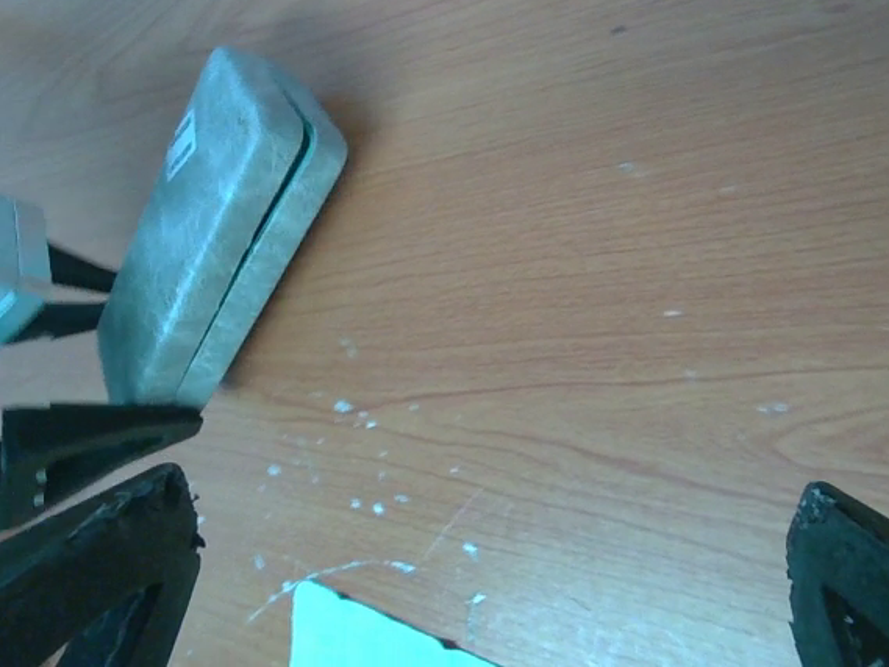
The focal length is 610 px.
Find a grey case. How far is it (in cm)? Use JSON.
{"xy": [257, 152], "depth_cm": 22.0}
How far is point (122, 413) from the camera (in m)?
0.244
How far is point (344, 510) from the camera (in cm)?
25.6
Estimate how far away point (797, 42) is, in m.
0.165
